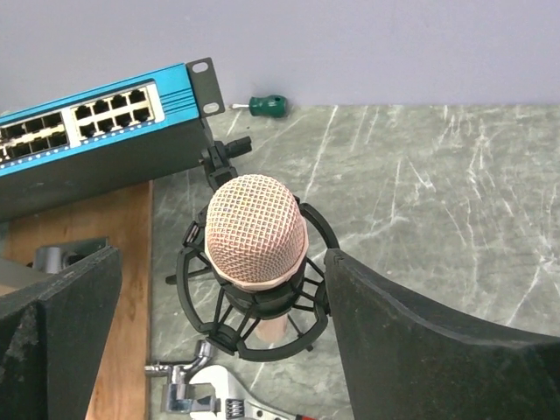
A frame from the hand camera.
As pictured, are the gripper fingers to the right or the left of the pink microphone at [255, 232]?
left

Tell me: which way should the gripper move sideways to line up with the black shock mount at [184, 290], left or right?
left

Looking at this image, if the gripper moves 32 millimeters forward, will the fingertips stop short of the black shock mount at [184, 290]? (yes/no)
no

